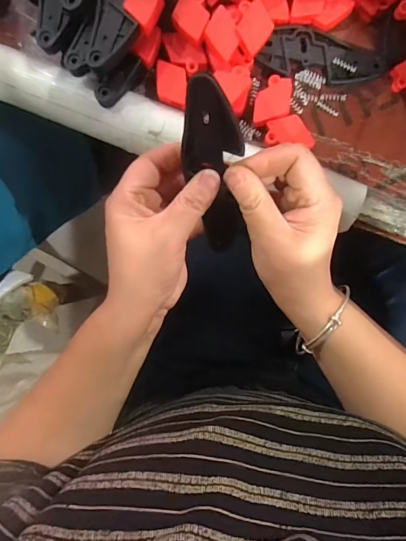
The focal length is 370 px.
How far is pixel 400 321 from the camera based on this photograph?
451 millimetres

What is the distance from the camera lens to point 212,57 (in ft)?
1.059

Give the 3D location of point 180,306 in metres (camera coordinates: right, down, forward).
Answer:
(-0.028, 0.045, 0.463)

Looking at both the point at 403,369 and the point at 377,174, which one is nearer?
the point at 403,369

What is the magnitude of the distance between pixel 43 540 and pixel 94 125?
0.309 meters

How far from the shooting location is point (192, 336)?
461 millimetres

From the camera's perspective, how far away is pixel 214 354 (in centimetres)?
45.8

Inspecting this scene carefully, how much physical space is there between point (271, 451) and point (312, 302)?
103 millimetres

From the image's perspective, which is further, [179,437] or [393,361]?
[393,361]

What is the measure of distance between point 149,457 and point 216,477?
0.040 meters

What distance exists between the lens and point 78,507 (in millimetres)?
179

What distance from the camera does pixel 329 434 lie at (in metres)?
0.237

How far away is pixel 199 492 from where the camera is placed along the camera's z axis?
0.200 metres

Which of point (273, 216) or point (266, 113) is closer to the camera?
point (273, 216)

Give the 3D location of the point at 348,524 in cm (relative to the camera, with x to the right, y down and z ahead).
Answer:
(8.0, 13.9, 20.4)

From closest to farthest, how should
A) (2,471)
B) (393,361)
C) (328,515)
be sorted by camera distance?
(328,515) → (2,471) → (393,361)

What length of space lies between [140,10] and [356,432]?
34.4 cm

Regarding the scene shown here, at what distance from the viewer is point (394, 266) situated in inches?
17.63

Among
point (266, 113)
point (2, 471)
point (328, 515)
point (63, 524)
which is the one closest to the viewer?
point (63, 524)

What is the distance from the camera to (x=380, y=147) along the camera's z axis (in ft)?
1.098

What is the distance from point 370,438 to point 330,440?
25 mm

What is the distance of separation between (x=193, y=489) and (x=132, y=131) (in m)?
0.282

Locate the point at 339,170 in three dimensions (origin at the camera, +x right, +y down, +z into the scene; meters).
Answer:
(0.123, -0.090, 0.336)
